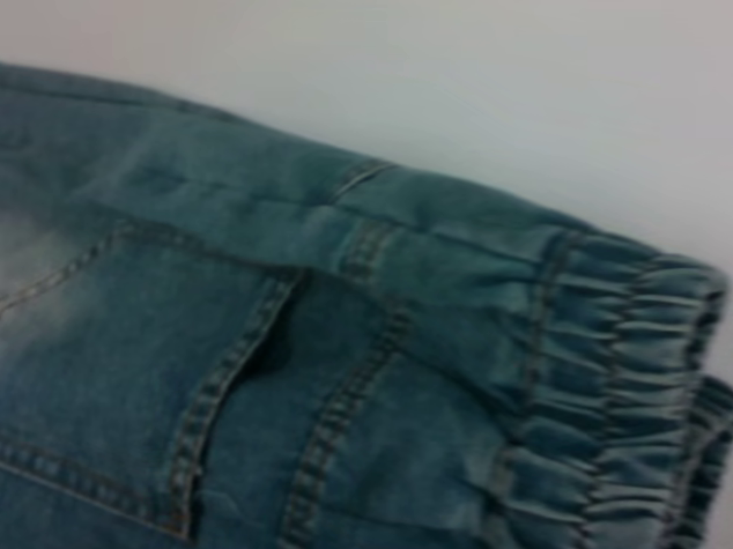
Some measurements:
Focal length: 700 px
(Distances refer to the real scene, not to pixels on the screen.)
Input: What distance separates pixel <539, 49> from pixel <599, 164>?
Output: 6.5 cm
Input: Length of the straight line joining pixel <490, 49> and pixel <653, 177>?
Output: 9.5 cm
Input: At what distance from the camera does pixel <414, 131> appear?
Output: 30.1 cm
